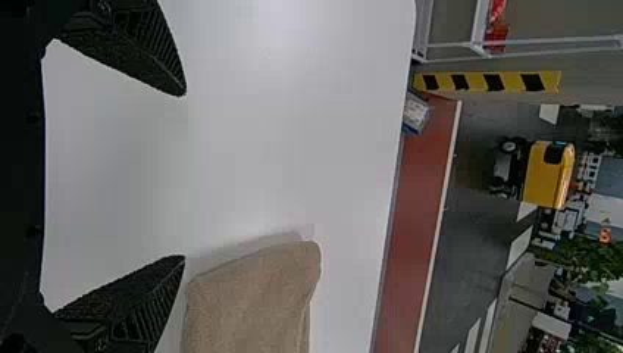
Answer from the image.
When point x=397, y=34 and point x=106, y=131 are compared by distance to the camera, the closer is point x=106, y=131.
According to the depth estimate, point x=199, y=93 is 28.3 centimeters from the camera.
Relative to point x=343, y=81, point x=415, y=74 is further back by 168.9 centimeters.
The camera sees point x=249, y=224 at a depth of 34.9 centimeters.
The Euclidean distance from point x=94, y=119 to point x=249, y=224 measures 17.6 centimeters.
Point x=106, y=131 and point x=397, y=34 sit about 41.3 centimeters from each other.
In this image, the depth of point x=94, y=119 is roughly 23.1 centimeters.
